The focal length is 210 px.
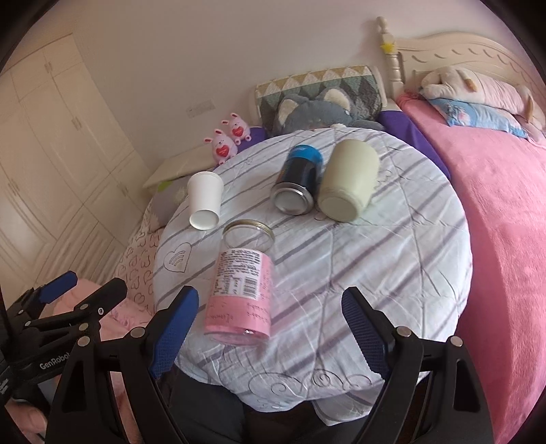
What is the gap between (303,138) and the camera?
0.477 metres

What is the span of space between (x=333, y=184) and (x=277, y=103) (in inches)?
38.15

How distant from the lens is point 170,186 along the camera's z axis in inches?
49.62

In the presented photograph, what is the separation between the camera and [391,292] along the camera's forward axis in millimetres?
185

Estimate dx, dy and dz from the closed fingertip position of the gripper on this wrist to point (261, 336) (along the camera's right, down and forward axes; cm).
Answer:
(-0.8, 5.9, 5.2)

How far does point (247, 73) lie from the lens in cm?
102.9

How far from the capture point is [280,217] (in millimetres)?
323

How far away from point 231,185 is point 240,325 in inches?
13.04

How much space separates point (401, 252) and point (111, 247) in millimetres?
2047

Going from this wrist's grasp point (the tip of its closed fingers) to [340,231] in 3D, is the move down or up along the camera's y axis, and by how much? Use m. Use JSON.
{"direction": "up", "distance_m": 0.040}

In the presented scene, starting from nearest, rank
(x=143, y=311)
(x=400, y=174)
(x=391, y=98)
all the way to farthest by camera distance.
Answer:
(x=400, y=174)
(x=143, y=311)
(x=391, y=98)

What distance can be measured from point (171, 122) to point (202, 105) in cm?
35.6

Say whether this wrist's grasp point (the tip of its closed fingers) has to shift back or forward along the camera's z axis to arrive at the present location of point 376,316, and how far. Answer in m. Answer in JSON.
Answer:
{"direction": "back", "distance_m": 0.048}

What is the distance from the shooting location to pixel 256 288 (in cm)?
19.4

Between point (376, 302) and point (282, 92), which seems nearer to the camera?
point (376, 302)

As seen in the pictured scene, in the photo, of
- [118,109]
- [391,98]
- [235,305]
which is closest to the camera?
[235,305]

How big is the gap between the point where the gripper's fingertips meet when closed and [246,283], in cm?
6.7

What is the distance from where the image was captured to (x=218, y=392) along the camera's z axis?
0.358 meters

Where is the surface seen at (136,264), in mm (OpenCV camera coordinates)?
(-845, 190, 1145)

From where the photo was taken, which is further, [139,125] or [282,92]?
[139,125]

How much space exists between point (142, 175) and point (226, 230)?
2.097m

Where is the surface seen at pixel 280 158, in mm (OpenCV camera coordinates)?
(25, -168, 446)

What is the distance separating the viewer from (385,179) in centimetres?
29.4

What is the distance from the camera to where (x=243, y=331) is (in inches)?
6.67

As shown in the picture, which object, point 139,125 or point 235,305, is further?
point 139,125

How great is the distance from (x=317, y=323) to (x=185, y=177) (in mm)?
1306

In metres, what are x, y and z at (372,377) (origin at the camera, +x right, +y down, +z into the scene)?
(0.097, 0.134, 0.147)
